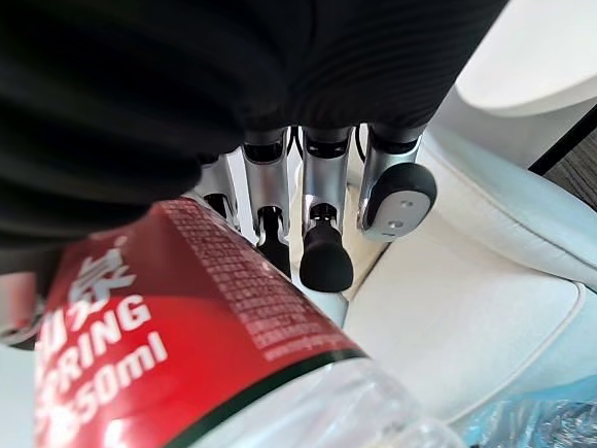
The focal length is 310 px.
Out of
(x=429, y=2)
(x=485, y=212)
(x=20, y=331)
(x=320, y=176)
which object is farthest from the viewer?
(x=485, y=212)

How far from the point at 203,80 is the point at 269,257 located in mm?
89

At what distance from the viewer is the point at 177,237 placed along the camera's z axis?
0.077 m

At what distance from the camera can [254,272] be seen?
0.250 ft

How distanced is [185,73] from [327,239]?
0.319 ft

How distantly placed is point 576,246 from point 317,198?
44.1 centimetres

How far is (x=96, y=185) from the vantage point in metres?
0.052

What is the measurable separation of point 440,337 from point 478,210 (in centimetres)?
22.1

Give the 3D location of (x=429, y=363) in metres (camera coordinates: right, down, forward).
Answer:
(0.215, 0.229, 0.506)

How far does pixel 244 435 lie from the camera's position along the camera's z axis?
0.159 feet

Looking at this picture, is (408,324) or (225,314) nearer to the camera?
(225,314)

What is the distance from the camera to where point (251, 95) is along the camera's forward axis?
56mm

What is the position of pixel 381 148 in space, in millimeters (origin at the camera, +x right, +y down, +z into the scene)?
(27, -25, 103)

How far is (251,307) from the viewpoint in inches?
2.57

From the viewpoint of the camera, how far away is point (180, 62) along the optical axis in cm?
4.6

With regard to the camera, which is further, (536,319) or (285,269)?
(536,319)

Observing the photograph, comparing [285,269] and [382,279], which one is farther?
[382,279]

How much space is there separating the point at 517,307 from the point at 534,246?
0.094m

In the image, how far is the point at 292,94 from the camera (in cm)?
6.9

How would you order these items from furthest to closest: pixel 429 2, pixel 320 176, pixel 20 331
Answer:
pixel 320 176 → pixel 20 331 → pixel 429 2

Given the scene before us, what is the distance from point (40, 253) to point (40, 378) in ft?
0.088

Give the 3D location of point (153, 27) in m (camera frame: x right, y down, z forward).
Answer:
(-0.019, -0.026, 0.042)

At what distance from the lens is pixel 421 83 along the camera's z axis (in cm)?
7.2
